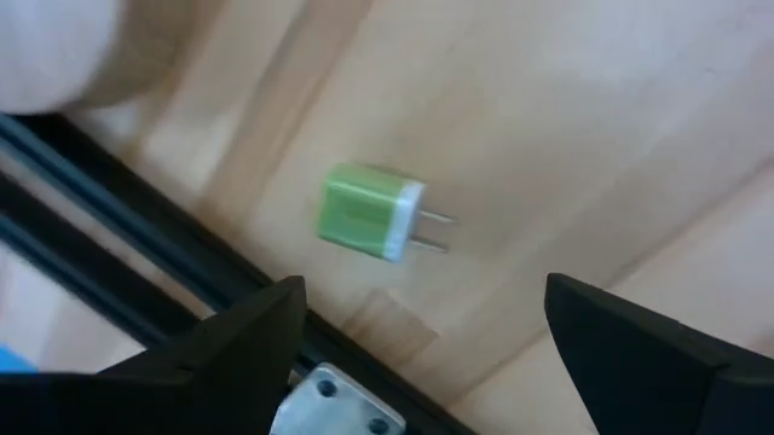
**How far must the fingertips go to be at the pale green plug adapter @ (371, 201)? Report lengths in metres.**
approx. 0.043 m

